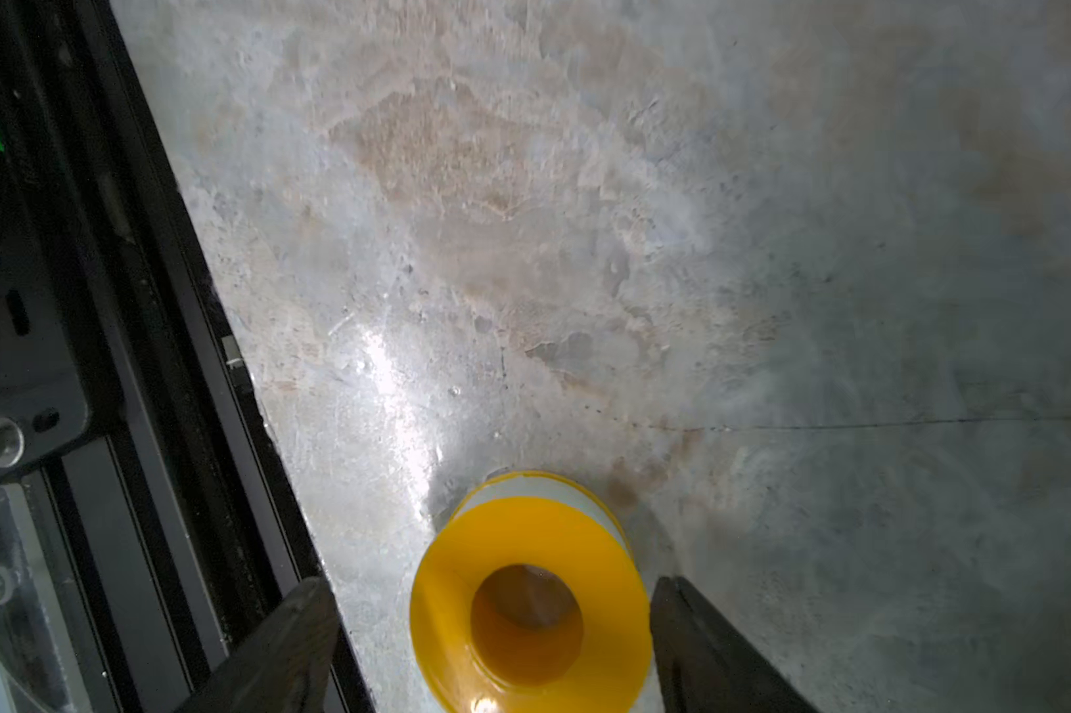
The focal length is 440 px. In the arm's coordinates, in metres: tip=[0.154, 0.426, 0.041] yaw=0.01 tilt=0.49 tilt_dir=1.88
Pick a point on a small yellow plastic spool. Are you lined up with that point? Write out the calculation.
Small yellow plastic spool: pixel (507, 660)
Going straight down, the gripper lands at: (497, 570)
Offset right in the image ≈ 0.002 m
Offset up in the image ≈ -0.024 m
Image right, in the arm's axes = (cos(yaw), sin(yaw)) = (cos(0.01), sin(0.01)) = (1.000, 0.010)
Image up, in the arm's axes = (-sin(yaw), cos(yaw)) = (-0.010, 1.000)
Move = offset right * image right + offset up * image up = 0.002 * (1.000, 0.010) + (-0.024) * (-0.010, 1.000) = (0.002, -0.024) m
Target = tip + move = (0.154, 0.426) + (0.002, -0.024) = (0.156, 0.402) m
Distance to move = sqrt(0.002^2 + (-0.024)^2) = 0.024 m
Lined up (within 0.02 m)? 0.024 >= 0.02, so no
